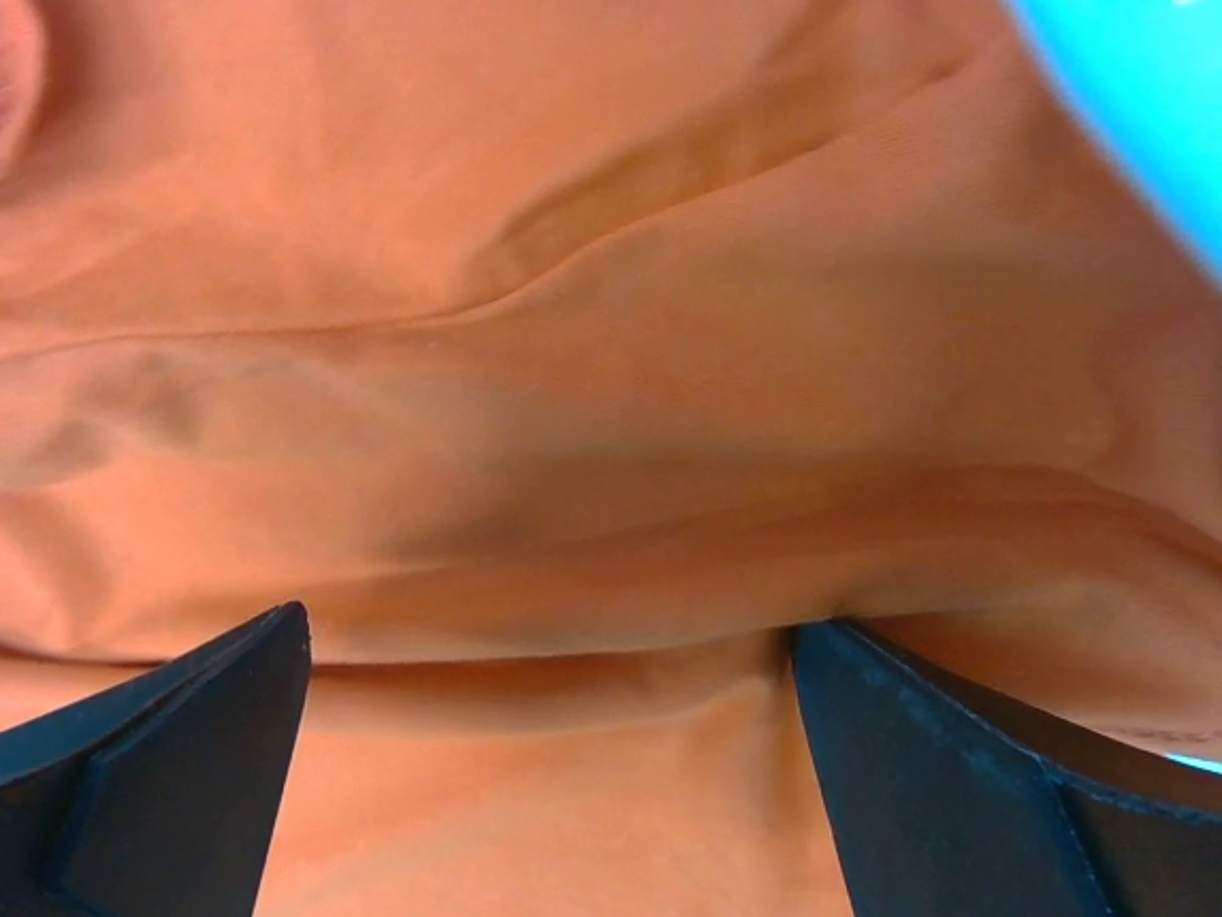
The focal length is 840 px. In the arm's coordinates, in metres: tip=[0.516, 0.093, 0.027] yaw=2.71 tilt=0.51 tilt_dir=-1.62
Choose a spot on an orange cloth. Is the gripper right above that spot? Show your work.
Orange cloth: pixel (585, 346)
Going straight down, the gripper lands at: (560, 600)
Error right in the picture ≈ 0.005 m
Error up in the picture ≈ 0.049 m
Picture right, in the arm's axes = (cos(yaw), sin(yaw)) = (cos(2.71), sin(2.71)) = (-0.908, 0.418)
Picture up, in the arm's axes = (-sin(yaw), cos(yaw)) = (-0.418, -0.908)
Move = error right × picture right + error up × picture up = 0.005 × (-0.908, 0.418) + 0.049 × (-0.418, -0.908) = (-0.025, -0.042) m
New position = tip + move = (0.516, 0.093) + (-0.025, -0.042) = (0.491, 0.051) m
Distance to move = √((-0.025)² + (-0.042)²) = 0.049 m
Lined up (within 0.02 m)? 0.049 ≥ 0.02, so no
